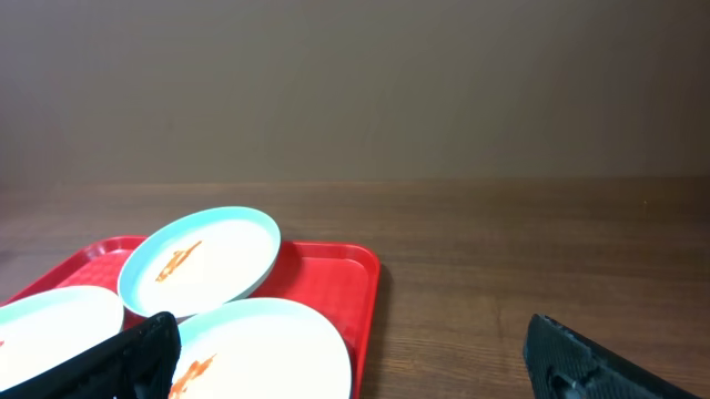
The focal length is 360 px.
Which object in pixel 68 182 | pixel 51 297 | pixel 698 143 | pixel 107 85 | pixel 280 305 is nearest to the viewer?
pixel 280 305

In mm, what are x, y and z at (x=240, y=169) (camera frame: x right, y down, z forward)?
(-205, -53, 660)

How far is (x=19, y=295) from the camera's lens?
406 mm

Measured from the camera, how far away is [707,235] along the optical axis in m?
0.411

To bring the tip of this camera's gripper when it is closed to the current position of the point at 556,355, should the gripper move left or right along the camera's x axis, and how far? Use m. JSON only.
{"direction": "right", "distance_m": 0.046}

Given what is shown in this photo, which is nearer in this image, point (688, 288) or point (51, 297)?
point (688, 288)

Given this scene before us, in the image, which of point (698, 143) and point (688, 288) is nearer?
point (688, 288)

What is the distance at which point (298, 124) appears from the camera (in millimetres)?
600

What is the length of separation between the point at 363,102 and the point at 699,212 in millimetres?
468

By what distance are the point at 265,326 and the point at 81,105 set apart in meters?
0.596

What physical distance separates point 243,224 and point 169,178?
31.1 cm

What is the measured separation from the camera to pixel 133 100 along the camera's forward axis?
0.630m

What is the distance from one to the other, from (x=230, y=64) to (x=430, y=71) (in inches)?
12.37

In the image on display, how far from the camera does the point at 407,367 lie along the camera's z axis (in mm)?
295

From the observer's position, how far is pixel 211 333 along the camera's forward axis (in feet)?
1.093

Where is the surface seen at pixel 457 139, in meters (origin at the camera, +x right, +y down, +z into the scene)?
(0.167, -0.093, 0.568)

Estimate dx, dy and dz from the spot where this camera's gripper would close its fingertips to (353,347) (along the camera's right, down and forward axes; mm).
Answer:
(2, 97, 221)

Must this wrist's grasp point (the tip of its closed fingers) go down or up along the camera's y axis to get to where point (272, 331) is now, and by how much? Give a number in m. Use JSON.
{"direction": "down", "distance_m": 0.089}

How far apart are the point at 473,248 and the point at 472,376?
0.176 metres

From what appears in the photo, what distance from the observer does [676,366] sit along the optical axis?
0.274 meters

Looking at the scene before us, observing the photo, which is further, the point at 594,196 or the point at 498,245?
the point at 594,196

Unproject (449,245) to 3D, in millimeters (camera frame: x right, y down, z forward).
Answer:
(121, 58, 442)

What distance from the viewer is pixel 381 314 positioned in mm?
351

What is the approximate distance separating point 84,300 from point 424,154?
19.32 inches

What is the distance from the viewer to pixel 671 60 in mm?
471

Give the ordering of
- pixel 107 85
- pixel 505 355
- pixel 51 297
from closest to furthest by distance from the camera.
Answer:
pixel 505 355
pixel 51 297
pixel 107 85

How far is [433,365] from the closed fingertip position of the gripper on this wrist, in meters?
0.235
